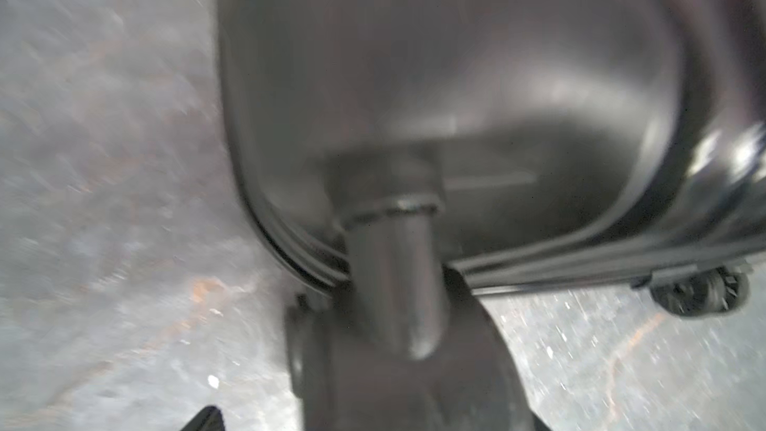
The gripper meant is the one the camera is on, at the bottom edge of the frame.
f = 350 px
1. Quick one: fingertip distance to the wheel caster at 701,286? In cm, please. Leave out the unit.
34.9
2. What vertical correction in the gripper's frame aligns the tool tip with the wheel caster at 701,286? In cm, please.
down 8.4
